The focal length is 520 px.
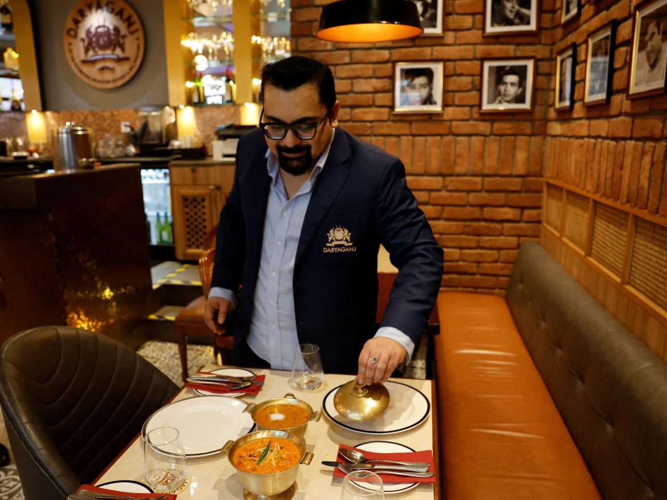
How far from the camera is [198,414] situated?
140cm

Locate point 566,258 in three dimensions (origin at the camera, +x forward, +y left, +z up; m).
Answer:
(2.78, -1.26, -0.05)

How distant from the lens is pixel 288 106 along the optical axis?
1535mm

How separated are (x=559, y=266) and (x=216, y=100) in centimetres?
488

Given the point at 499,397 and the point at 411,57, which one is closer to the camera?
the point at 499,397

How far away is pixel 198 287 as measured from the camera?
458 centimetres

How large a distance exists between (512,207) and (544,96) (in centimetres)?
73

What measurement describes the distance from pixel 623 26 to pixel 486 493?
1.90 m

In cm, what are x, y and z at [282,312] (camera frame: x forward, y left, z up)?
(178, 18, -22)

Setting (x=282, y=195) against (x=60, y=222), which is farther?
(x=60, y=222)

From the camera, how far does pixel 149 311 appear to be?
166 inches

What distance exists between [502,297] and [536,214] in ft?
2.03

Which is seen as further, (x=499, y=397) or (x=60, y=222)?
(x=60, y=222)

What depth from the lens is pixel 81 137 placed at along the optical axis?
349 cm

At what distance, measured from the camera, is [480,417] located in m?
2.09

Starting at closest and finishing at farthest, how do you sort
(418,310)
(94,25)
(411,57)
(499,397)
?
(418,310) → (499,397) → (411,57) → (94,25)

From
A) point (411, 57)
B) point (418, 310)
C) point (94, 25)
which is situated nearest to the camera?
point (418, 310)

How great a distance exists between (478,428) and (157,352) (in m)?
2.69

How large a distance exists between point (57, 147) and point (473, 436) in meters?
3.15

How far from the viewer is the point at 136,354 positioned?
1711 millimetres

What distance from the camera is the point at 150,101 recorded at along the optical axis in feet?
21.4

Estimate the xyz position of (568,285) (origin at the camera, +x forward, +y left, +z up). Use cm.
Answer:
(242, -111, -17)

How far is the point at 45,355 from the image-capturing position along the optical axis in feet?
4.76
